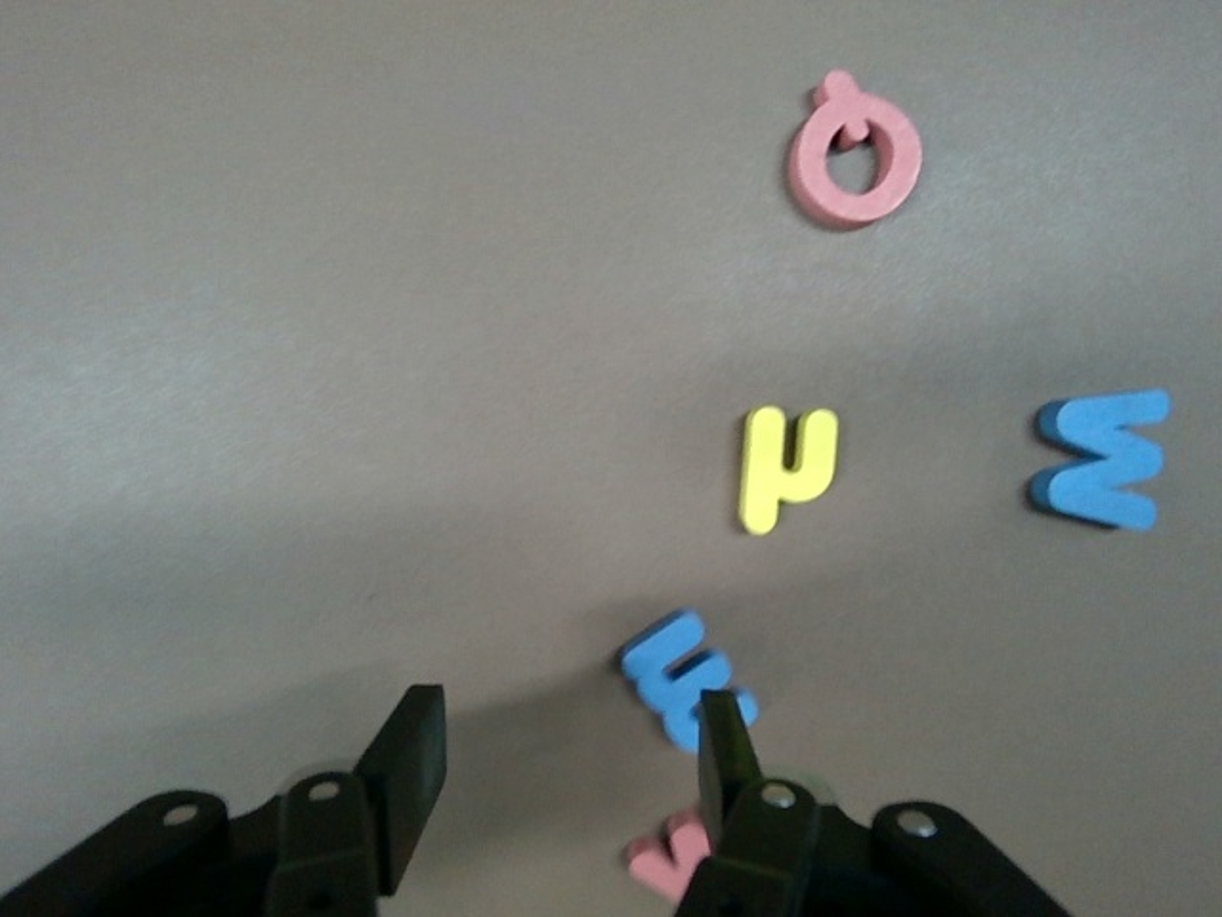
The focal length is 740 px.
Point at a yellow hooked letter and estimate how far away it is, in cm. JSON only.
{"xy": [787, 465], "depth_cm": 20.5}
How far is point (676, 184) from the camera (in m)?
0.20
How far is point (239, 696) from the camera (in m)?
0.20
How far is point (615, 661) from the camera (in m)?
0.21
